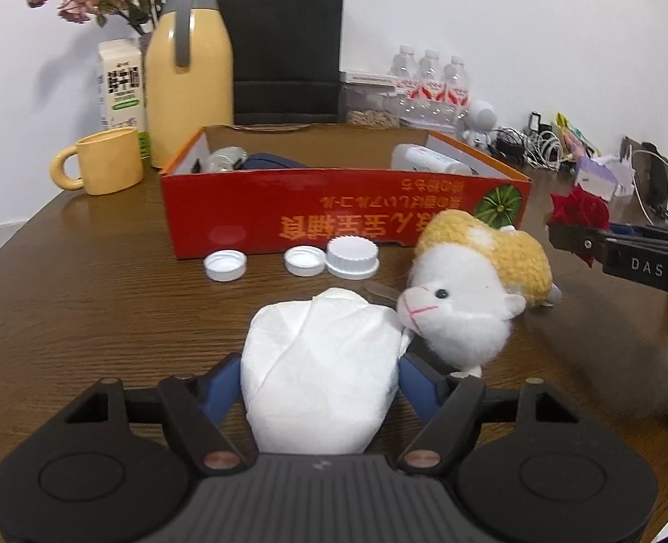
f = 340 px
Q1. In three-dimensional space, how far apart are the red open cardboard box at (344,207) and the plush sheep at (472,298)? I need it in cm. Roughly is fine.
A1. 13 centimeters

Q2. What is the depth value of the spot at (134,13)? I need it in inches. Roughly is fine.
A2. 16 inches

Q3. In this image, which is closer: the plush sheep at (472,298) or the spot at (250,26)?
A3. The plush sheep at (472,298)

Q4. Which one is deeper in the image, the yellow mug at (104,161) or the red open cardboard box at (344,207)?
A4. The yellow mug

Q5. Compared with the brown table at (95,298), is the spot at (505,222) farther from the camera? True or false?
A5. True

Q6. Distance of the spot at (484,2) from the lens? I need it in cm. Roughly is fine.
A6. 58 centimeters

